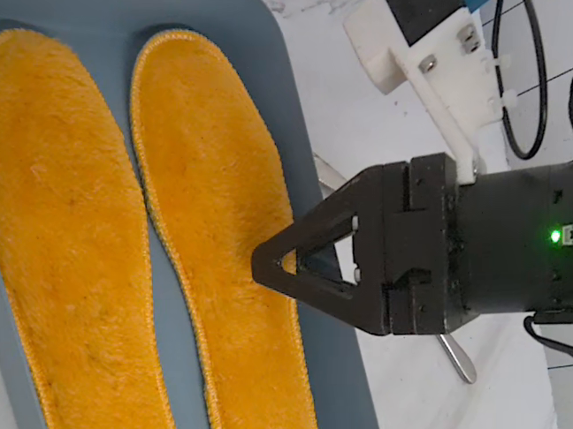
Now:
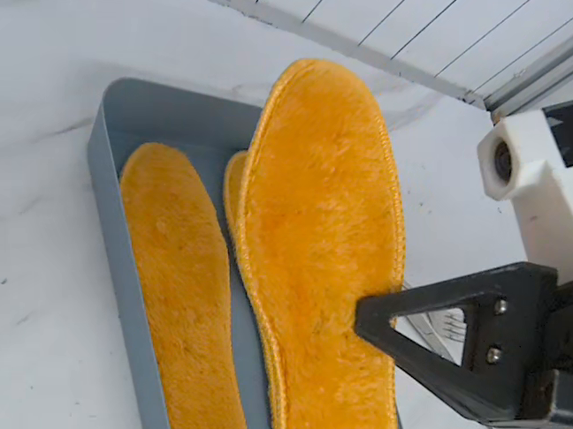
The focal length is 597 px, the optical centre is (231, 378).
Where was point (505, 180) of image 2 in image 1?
moved
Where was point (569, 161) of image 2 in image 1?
moved
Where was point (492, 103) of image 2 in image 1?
out of view
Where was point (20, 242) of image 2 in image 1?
out of view
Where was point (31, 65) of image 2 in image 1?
out of view
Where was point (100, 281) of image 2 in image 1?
out of view
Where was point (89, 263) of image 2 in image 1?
out of view
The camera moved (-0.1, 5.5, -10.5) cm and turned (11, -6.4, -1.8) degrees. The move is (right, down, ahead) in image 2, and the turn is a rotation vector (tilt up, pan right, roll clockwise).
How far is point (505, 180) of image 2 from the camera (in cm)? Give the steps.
In image 1: it moved, so can't triangulate
Depth by eye ≈ 24.9 cm
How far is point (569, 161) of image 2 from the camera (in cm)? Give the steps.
In image 1: it moved, so can't triangulate
Depth by eye ≈ 24.5 cm
